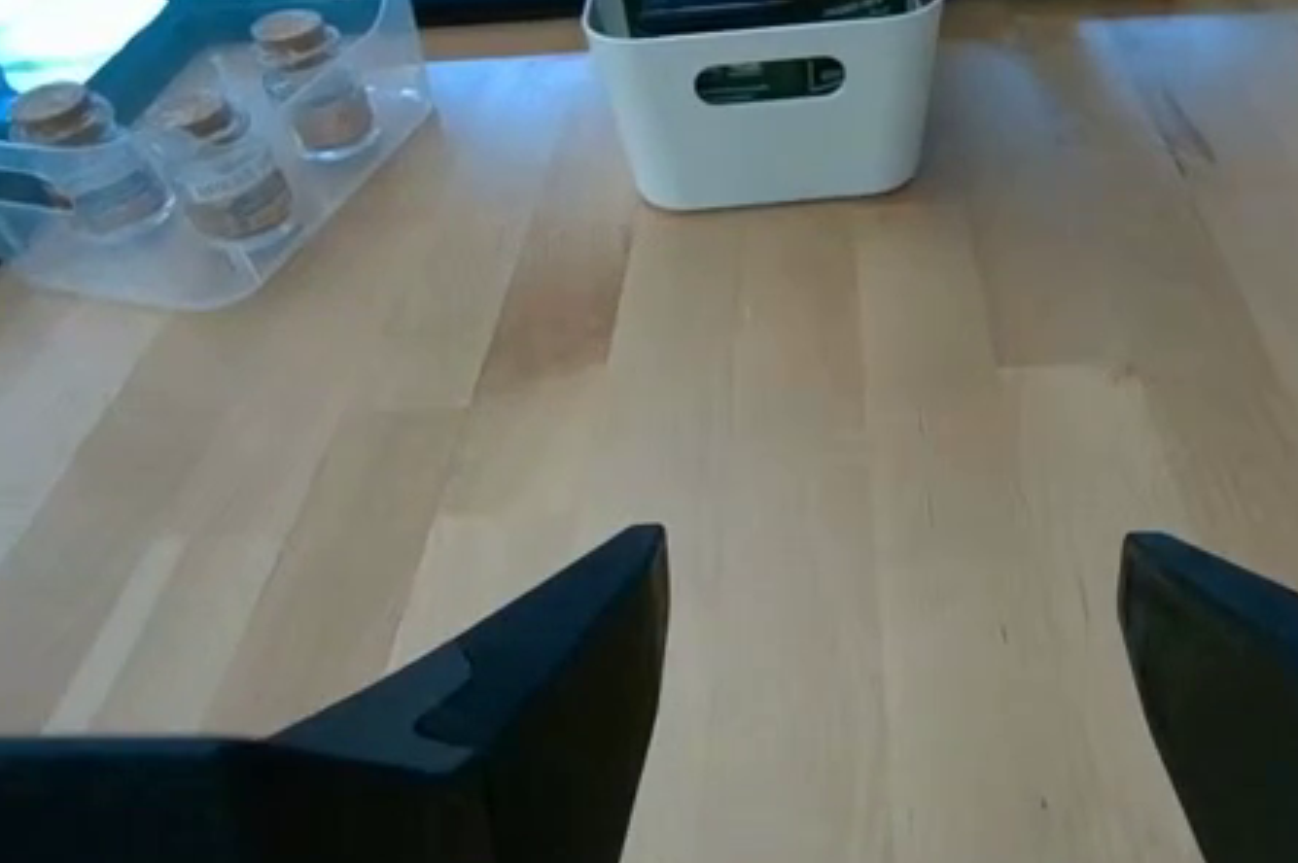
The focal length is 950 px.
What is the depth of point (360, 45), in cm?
42.3
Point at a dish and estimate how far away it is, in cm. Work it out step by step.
Pixel: (762, 51)
Edges: (587, 42), (937, 42)
Apparent span = 937 − 587 = 350 px
Physical span ≈ 13.1 cm
Depth = focal length × physical span ÷ apparent span = 950 × 13.1 ÷ 350 = 35.6 cm
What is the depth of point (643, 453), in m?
0.316
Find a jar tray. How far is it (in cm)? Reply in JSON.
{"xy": [164, 138], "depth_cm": 36.8}
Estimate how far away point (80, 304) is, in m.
0.397
